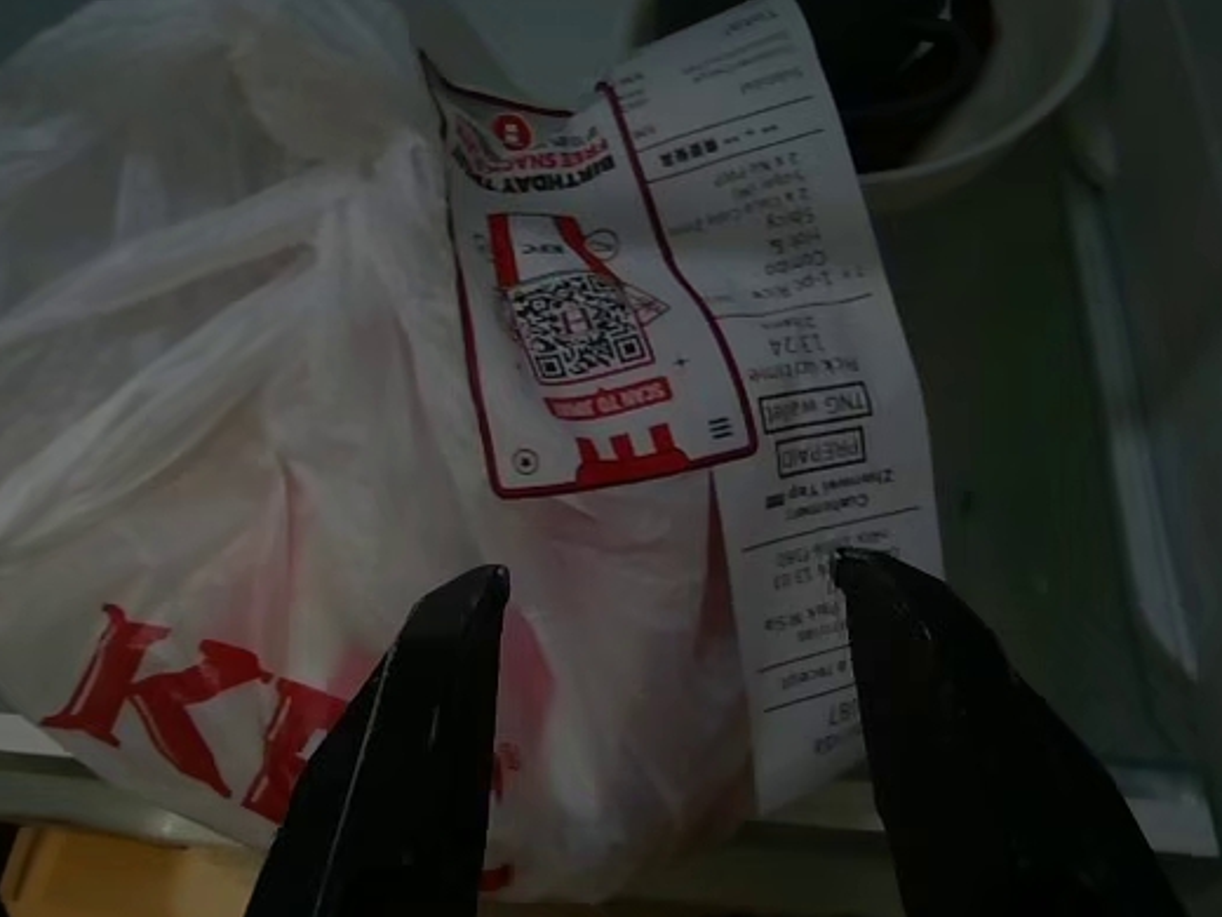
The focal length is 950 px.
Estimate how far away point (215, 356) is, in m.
0.196
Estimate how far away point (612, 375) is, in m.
0.195
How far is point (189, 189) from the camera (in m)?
0.203
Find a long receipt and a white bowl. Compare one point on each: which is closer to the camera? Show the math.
Long receipt: pixel (720, 318), depth ~ 20.6 cm
White bowl: pixel (1014, 15), depth ~ 31.6 cm
Comparison: 20.6 < 31.6
Closer: long receipt
